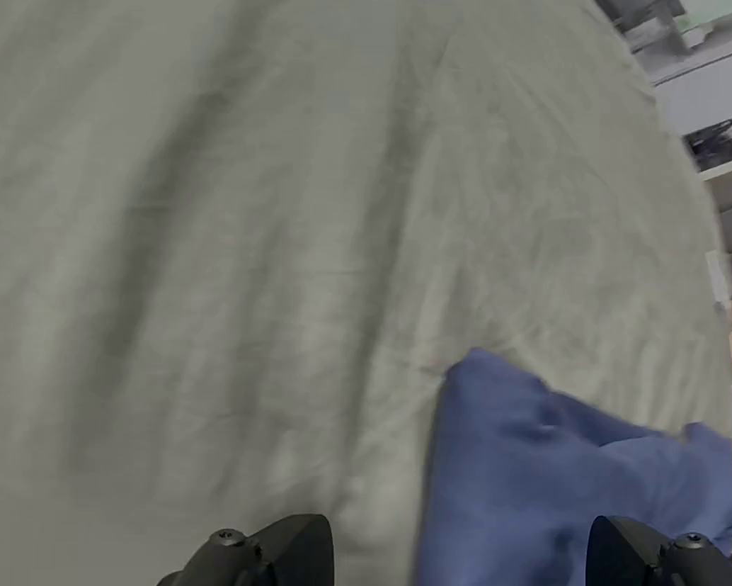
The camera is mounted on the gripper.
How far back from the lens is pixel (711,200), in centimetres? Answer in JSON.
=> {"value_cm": 88.3}
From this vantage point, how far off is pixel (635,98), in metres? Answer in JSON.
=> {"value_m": 0.451}
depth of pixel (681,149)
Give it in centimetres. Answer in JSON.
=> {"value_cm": 69.3}
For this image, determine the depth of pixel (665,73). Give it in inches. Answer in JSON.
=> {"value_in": 101.0}
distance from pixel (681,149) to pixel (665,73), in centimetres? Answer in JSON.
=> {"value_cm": 311.1}
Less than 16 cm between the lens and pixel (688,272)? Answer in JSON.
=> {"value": false}
